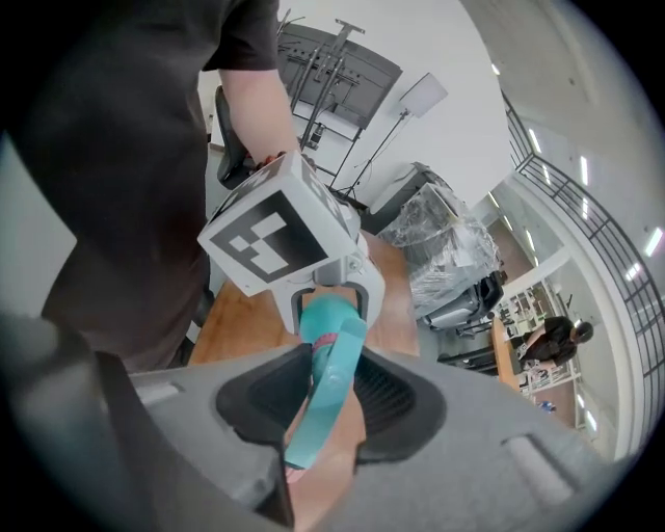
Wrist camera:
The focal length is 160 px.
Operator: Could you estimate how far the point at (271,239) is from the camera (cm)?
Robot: 7.2 centimetres, roughly.
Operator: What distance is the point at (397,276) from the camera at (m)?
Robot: The point at (397,276) sits about 0.594 metres away.
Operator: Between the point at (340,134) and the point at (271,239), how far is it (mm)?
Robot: They're about 1817 millimetres apart.
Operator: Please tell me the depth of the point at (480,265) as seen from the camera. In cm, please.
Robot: It's 70.5 centimetres away.
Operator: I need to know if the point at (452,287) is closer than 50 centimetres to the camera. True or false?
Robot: False.
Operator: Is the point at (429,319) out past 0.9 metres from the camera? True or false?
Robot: True.
